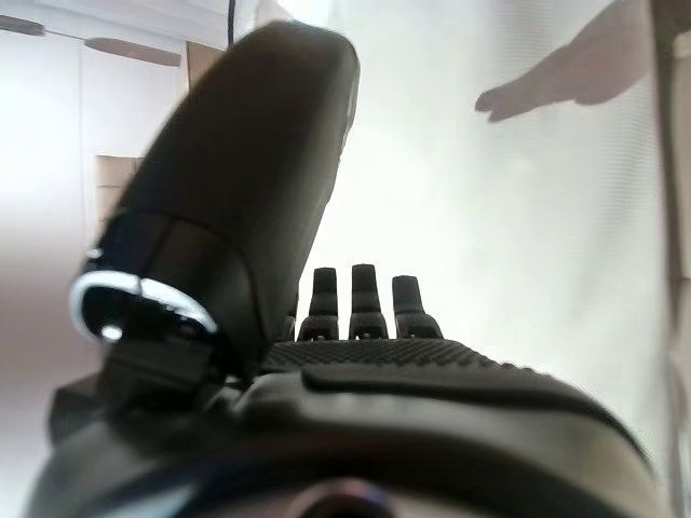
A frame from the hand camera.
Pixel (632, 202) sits 0.288 m from the camera.
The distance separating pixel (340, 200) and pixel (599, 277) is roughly 0.288 m.
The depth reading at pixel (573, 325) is 0.293 m.
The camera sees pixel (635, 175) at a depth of 0.288 m.
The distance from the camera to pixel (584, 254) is 0.291 m.
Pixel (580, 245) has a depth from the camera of 0.292 m.
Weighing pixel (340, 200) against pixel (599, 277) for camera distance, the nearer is pixel (599, 277).
